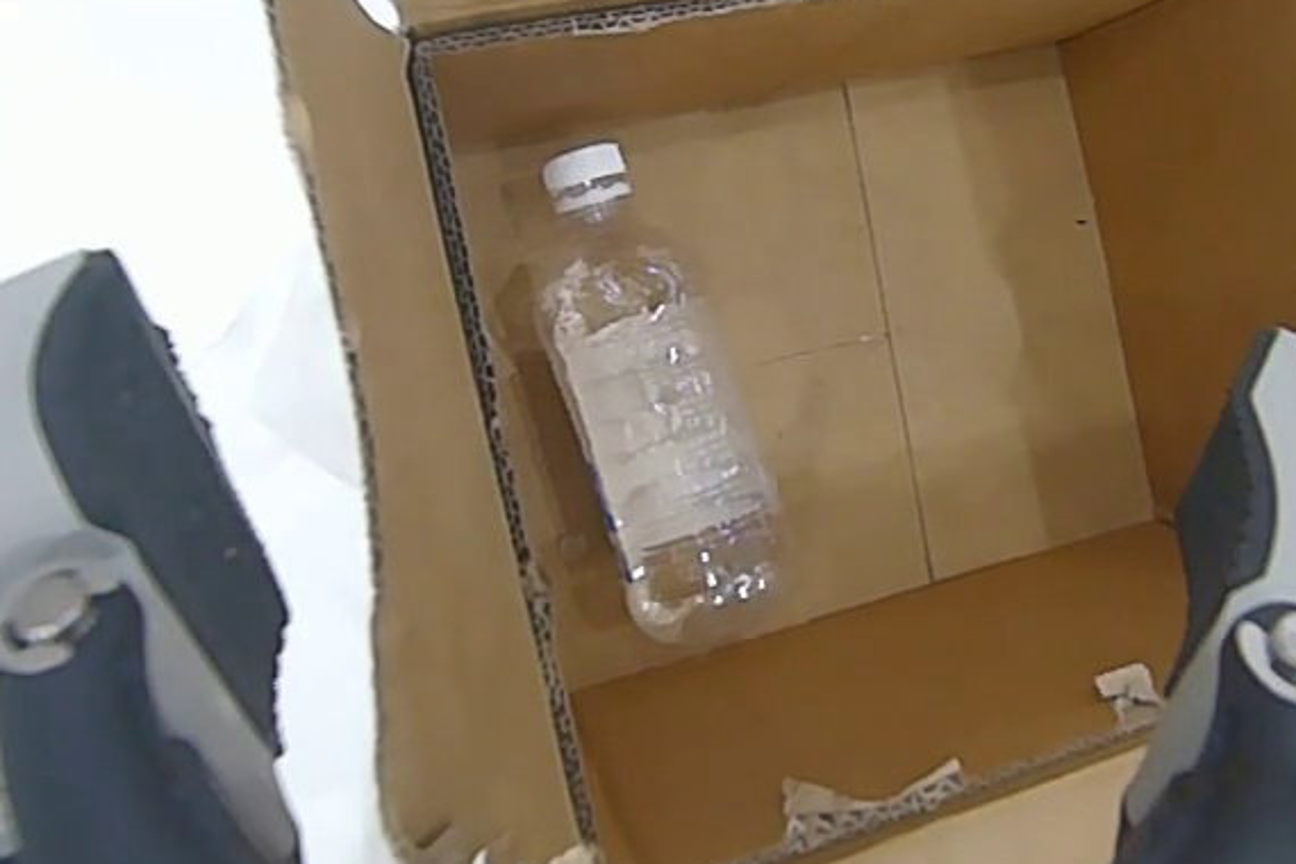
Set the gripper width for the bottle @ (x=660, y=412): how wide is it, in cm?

6.1 centimetres.

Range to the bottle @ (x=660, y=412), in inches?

15.8 inches.

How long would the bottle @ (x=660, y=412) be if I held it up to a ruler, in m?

0.185 metres.

